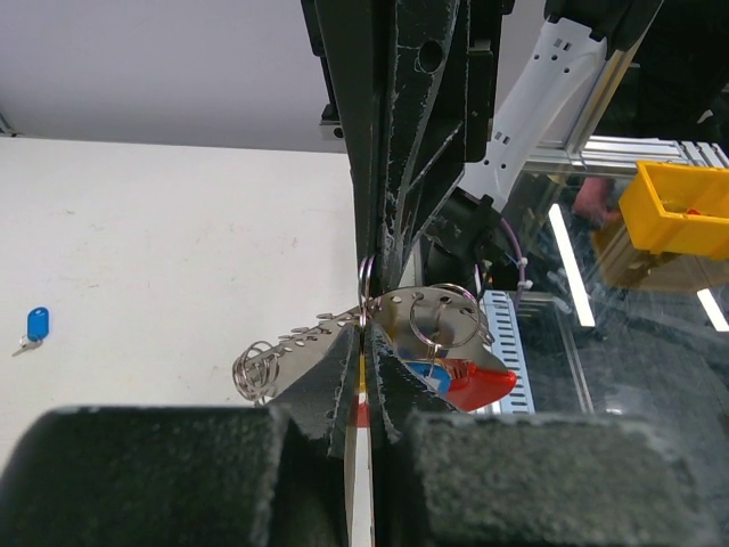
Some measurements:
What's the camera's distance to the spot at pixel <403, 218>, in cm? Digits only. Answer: 15.7
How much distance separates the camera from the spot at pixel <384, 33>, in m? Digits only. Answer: 0.145
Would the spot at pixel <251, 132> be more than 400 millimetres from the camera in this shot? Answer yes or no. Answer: yes
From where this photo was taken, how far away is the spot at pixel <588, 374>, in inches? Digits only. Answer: 20.8
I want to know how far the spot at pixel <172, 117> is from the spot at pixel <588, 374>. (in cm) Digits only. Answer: 74.9
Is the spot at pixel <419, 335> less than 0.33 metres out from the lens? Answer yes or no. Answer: yes
